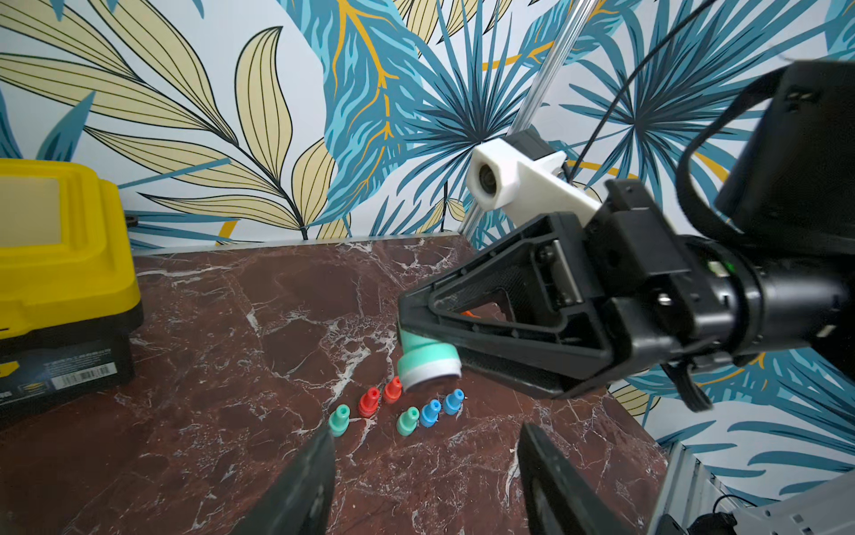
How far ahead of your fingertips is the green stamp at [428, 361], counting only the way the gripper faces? 28 mm
